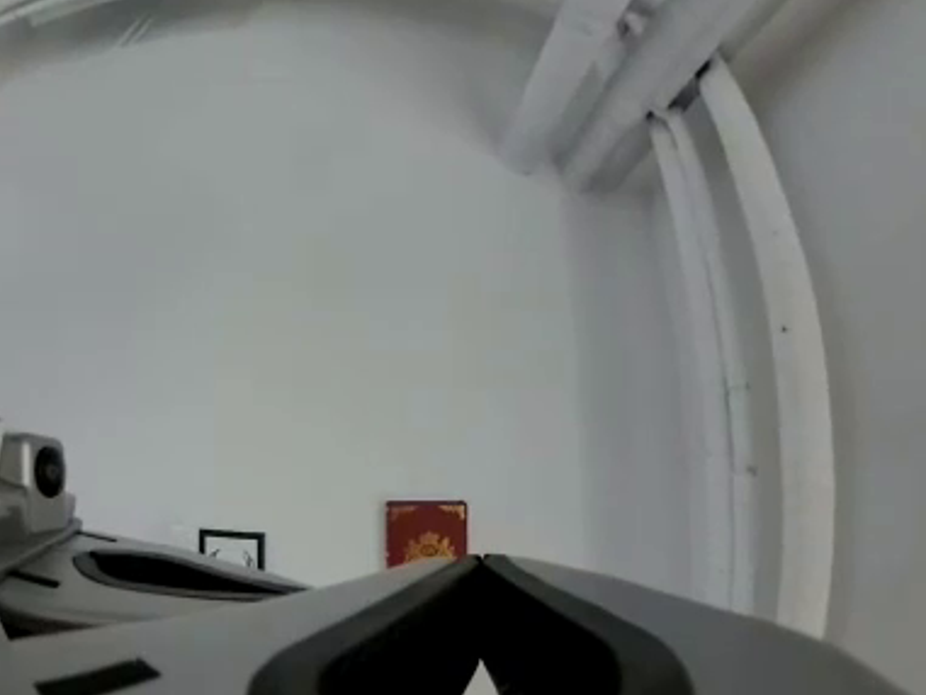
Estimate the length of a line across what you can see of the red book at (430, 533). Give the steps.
Real size ≈ 16.7 cm
Endpoints: (387, 533), (465, 533)
Size in pixels = 465 − 387 = 78 px
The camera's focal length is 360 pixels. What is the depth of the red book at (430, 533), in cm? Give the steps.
Depth = focal length × real size / size in pixels = 360 × 16.7 / 78 = 77.1 cm
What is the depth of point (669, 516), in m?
0.956
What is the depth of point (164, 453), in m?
0.658
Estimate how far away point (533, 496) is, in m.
0.868
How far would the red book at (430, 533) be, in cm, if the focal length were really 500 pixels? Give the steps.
Depth = focal length × real size / size in pixels = 500 × 16.7 / 78 = 107.1 cm
